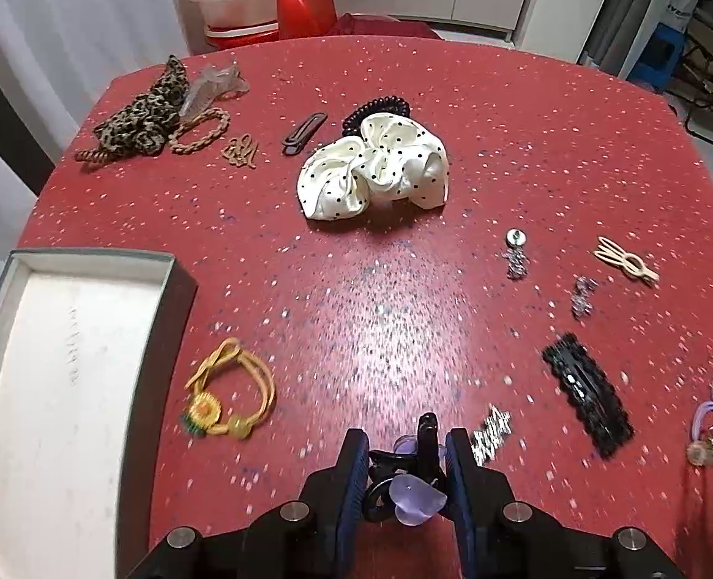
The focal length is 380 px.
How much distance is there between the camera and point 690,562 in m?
0.128

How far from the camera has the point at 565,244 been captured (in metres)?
0.238

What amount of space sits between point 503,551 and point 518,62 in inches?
18.16

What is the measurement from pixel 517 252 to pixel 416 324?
8.6 centimetres

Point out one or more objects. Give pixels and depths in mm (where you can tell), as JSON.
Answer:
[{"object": "silver star clip", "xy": [492, 433], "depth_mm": 185}, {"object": "polka-dot scrunchie", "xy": [373, 170], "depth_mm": 208}, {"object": "beige clip", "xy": [627, 262], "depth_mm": 227}, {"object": "yellow sunflower hair tie", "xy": [226, 396]}, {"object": "red table", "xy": [404, 292], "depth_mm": 226}, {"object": "open white-lined box", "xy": [61, 415]}]

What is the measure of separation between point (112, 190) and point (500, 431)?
0.364 metres

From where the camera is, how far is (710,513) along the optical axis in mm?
141

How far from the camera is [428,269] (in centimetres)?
23.2

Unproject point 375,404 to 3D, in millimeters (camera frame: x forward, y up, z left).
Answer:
(197, -62, -10)

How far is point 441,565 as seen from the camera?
0.156m

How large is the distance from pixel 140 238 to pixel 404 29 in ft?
2.937

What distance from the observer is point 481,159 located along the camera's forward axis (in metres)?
0.275

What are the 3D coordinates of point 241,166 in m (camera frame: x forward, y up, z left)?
(0.280, 0.098, 0.092)

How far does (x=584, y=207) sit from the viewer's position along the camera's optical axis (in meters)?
0.253

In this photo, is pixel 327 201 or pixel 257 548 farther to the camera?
pixel 327 201

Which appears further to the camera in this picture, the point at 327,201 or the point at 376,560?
the point at 327,201

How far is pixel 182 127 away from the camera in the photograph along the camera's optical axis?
1.002 ft
